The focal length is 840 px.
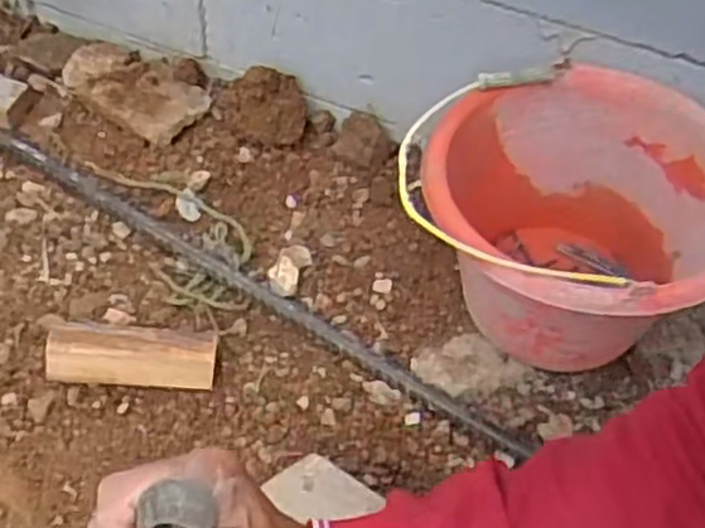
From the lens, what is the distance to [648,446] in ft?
1.295

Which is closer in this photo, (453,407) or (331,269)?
(453,407)

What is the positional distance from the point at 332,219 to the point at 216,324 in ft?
0.658

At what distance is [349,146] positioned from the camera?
1011mm

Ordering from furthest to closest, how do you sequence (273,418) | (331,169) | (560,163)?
1. (331,169)
2. (560,163)
3. (273,418)

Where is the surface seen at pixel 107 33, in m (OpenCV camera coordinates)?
(-0.339, -0.320, 1.156)

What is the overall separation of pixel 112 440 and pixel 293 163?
0.415 metres

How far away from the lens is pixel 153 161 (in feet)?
3.352

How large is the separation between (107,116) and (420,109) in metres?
0.397

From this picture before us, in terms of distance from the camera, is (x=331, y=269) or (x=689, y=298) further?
(x=331, y=269)

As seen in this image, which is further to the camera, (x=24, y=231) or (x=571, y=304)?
(x=24, y=231)

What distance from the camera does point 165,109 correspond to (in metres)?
1.054

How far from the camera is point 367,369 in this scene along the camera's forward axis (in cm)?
83.2

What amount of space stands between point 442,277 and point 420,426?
0.196 m

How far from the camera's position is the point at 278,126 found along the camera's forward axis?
1.013m

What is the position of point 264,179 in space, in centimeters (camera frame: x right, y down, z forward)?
(-10.7, -10.2, 101.1)

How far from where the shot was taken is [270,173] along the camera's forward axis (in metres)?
1.013

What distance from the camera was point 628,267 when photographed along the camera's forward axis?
0.902 m

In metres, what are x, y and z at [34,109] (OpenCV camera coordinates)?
(-0.409, -0.200, 1.079)

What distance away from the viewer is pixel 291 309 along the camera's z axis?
87.1cm

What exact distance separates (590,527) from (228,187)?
70.6cm

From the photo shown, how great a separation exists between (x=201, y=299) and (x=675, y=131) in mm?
506

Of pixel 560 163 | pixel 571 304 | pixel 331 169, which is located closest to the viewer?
pixel 571 304
